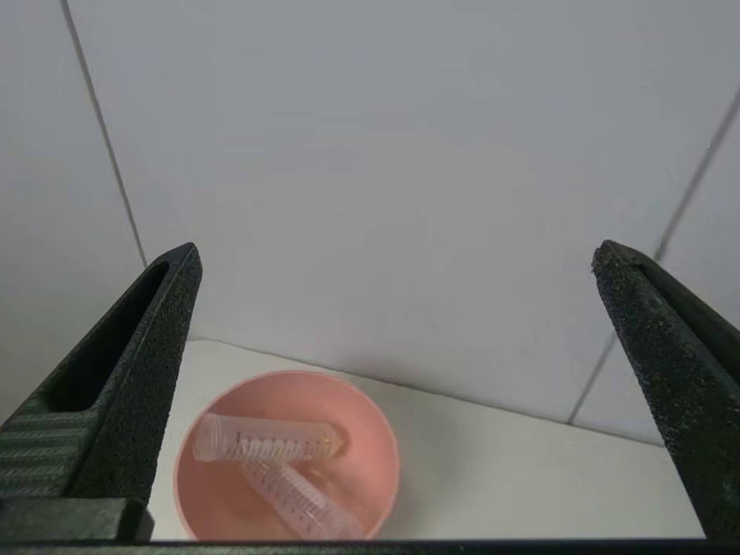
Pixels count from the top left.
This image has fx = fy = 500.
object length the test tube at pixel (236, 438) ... 0.116 metres.
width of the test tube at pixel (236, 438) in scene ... 0.030 metres.
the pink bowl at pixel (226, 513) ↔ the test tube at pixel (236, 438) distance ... 0.053 metres.
